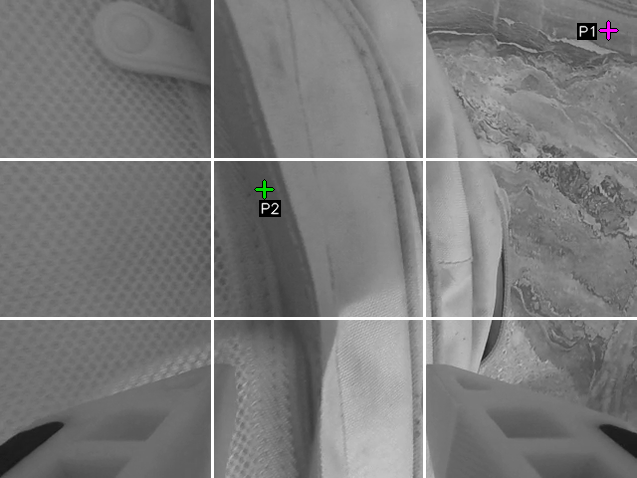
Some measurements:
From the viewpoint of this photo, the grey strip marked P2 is 81 millimetres away.
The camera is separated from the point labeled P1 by 291 millimetres.
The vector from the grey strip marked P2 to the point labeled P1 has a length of 343 millimetres.
